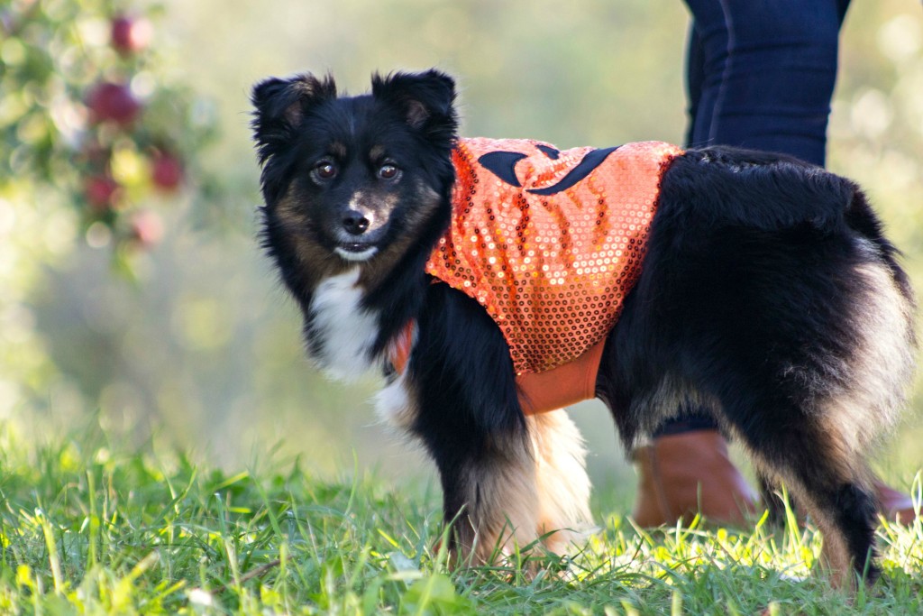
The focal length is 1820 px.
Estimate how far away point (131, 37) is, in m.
8.102
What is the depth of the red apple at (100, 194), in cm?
822.7
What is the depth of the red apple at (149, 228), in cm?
873.4
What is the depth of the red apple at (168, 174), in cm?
854.7
